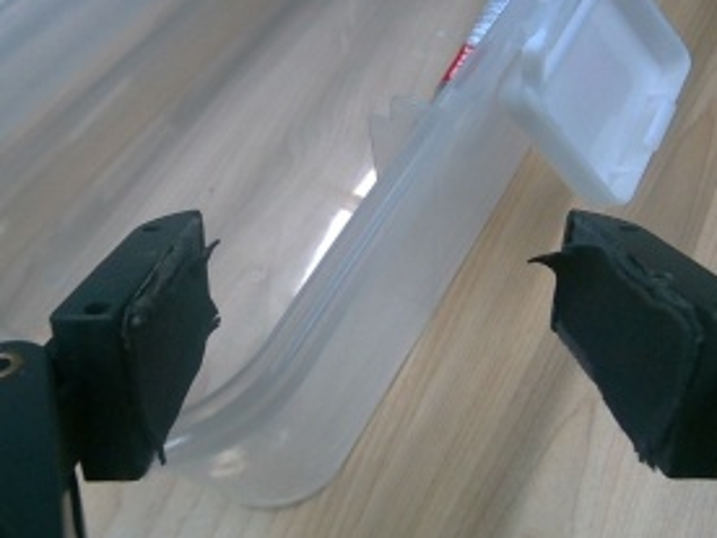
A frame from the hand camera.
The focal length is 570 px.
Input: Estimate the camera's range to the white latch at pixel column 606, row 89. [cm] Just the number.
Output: 17.1
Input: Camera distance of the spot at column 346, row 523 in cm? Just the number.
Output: 17.8
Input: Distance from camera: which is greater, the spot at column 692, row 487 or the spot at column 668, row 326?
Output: spot at column 692, row 487
